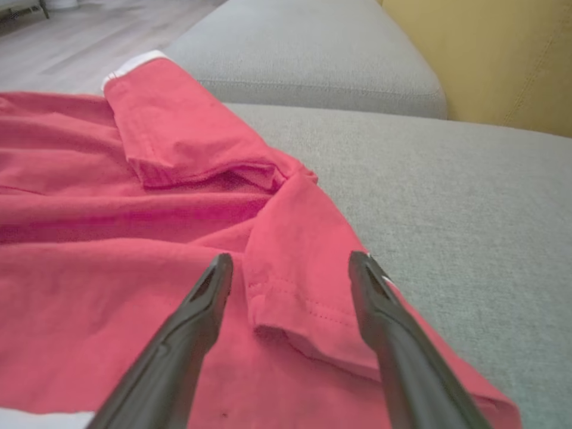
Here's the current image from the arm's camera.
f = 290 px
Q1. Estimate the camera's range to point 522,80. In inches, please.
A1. 16.7

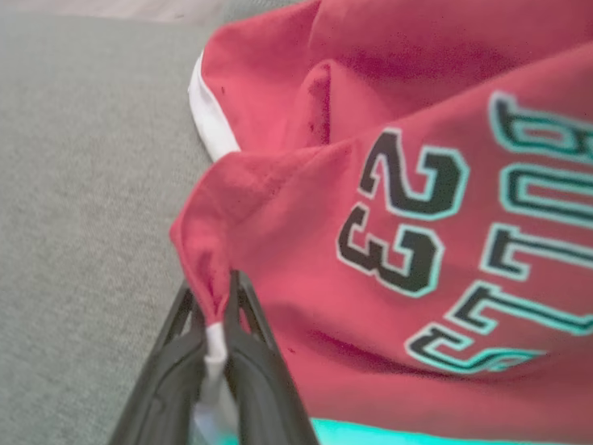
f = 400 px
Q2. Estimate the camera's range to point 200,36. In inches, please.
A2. 11.1

